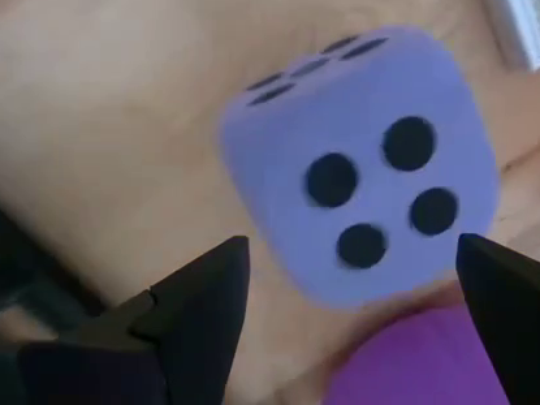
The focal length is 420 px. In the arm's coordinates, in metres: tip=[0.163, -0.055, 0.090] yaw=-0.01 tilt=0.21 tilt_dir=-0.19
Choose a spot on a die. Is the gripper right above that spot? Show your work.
Die: at (362, 164)
Spot straight below the gripper: (334, 218)
Offset right in the image ≈ 0.008 m
Offset up in the image ≈ 0.016 m
Image right, in the arm's axes = (cos(yaw), sin(yaw)) = (cos(-0.01), sin(-0.01)) = (1.000, -0.010)
Image up, in the arm's axes = (-sin(yaw), cos(yaw)) = (0.010, 1.000)
Move = offset right × image right + offset up × image up = 0.008 × (1.000, -0.010) + 0.016 × (0.010, 1.000) = (0.008, 0.016) m
Target = tip + move = (0.163, -0.055) + (0.008, 0.016) = (0.171, -0.039) m
Distance to move = √(0.008² + 0.016²) = 0.018 m
Lined up (within 0.02 m)? 0.018 < 0.02, so yes
